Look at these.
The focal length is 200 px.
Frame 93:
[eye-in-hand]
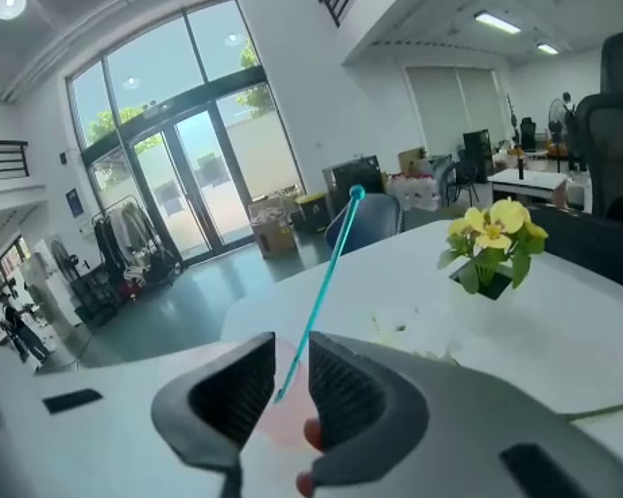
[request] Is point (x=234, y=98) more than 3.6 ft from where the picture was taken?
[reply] Yes.
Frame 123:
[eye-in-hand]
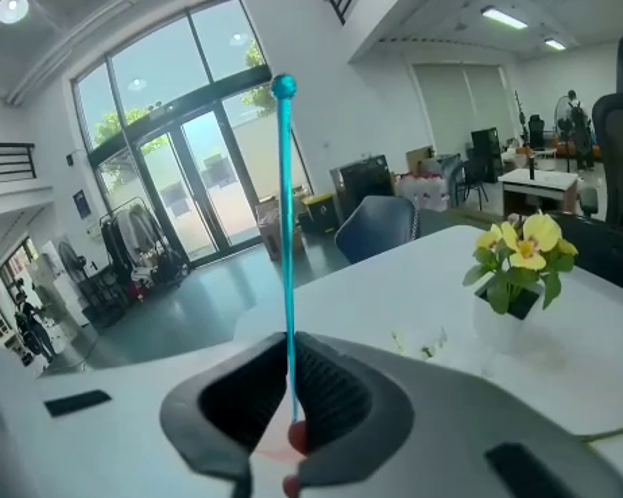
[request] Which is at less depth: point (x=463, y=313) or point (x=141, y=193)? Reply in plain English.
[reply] Point (x=463, y=313) and point (x=141, y=193) differ in depth, and the closer of them is point (x=463, y=313).
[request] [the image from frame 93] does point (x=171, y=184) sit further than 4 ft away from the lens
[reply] Yes.
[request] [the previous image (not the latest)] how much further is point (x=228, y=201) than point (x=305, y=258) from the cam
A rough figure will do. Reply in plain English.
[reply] The additional distance from the camera to point (x=228, y=201), beyond point (x=305, y=258), is 2 ft.
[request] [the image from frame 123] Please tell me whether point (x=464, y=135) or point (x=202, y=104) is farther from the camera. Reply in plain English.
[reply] Given point (x=464, y=135) and point (x=202, y=104), the farther one from the lens is point (x=464, y=135).
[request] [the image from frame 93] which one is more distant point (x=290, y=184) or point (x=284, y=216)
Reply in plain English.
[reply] Between point (x=290, y=184) and point (x=284, y=216), the more distant from the lens is point (x=290, y=184).
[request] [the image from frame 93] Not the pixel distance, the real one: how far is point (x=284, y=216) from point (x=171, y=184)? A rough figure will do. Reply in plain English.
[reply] Measured point to point, point (x=284, y=216) and point (x=171, y=184) are 6 ft apart.
